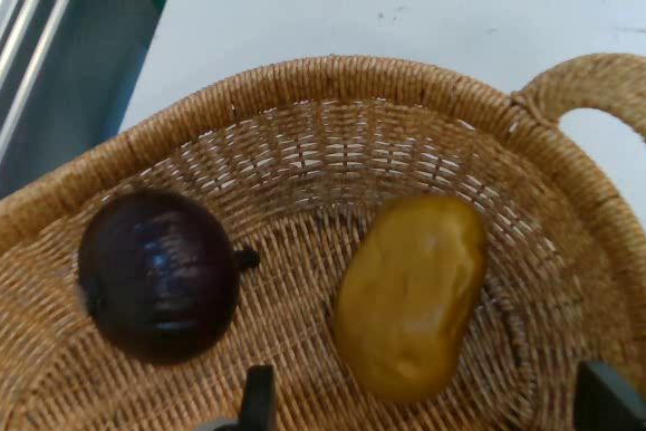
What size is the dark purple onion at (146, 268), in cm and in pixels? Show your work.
True size ≈ 7.5 cm
Endpoints: (85, 230), (229, 320)
Apparent size = sqrt((229 - 85)^2 + (320 - 230)^2) = 170 px
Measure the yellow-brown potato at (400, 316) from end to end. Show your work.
True size ≈ 9.1 cm
Endpoints: (375, 395), (439, 196)
Apparent size = sqrt((439 - 375)^2 + (395 - 196)^2) = 209 px
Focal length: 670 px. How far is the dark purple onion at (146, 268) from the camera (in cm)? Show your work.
Distance from the camera = focal length * true size / apparent size = 670 * 7.5 / 170 = 29.6 cm
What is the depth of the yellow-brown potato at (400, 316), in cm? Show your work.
Distance from the camera = focal length * true size / apparent size = 670 * 9.1 / 209 = 29.2 cm
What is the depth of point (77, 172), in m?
0.306
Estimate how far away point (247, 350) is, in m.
0.340
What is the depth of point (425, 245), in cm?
28.3
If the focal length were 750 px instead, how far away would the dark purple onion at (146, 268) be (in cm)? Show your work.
Distance from the camera = focal length * true size / apparent size = 750 * 7.5 / 170 = 33.1 cm
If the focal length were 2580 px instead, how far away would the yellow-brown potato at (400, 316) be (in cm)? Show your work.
Distance from the camera = focal length * true size / apparent size = 2580 * 9.1 / 209 = 112.3 cm
